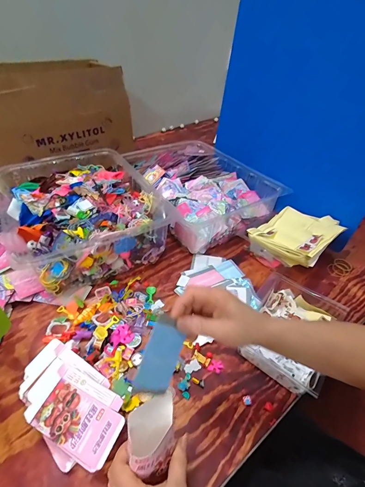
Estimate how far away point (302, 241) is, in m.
0.642
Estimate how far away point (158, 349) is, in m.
0.301
